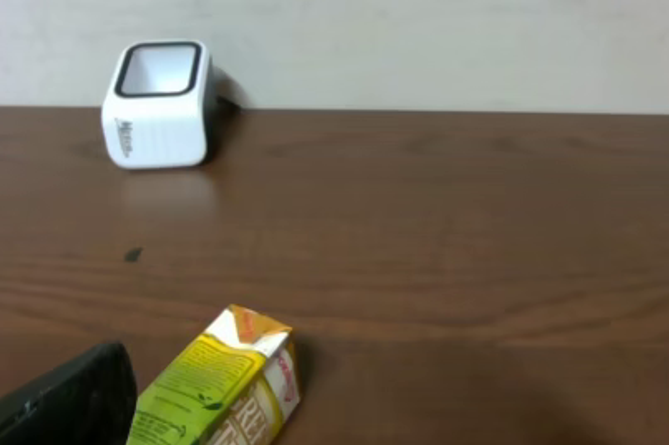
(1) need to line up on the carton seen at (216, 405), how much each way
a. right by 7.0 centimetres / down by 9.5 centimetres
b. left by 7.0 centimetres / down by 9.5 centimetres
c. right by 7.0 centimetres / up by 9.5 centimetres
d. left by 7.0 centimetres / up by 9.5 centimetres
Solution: b
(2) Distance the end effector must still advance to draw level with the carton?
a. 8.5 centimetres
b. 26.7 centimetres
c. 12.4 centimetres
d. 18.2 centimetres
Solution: a
